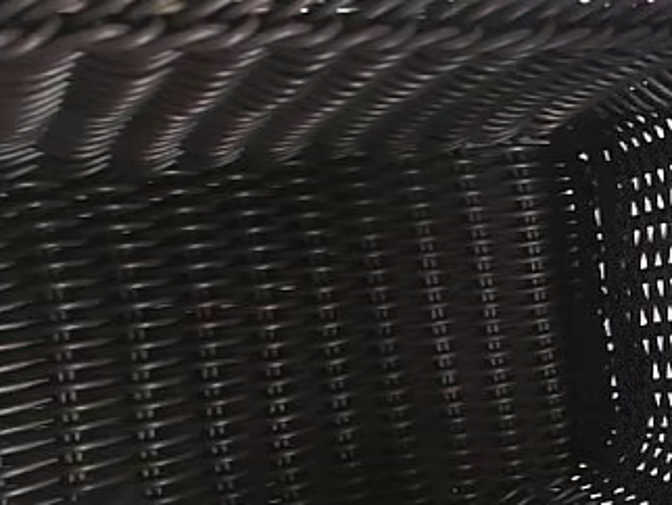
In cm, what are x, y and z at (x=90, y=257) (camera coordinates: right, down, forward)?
(-6.7, 0.2, 30.5)

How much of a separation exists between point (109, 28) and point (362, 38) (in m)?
0.050

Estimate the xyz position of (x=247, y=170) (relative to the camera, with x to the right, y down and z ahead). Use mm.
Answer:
(-26, -24, 320)

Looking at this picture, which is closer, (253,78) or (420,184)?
(253,78)

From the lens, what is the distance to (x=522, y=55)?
0.806 feet

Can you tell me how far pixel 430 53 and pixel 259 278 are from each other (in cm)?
11.3

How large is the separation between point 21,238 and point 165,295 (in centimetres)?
4.1

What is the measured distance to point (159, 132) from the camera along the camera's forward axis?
0.264m

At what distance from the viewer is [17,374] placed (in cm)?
29.4

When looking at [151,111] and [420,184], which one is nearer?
[151,111]

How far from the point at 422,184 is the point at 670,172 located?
82 millimetres

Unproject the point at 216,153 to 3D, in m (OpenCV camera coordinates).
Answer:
(-0.032, -0.027, 0.296)

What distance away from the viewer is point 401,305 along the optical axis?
34.7 centimetres

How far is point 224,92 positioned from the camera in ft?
0.786

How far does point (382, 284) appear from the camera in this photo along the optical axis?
1.127 ft

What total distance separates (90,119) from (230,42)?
0.052 meters

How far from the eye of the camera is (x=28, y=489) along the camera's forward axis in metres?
0.294

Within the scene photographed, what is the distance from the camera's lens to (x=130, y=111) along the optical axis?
0.244 metres

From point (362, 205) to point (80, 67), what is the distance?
0.145 m

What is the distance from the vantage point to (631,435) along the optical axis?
0.376 meters

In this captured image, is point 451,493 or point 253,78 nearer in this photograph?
point 253,78
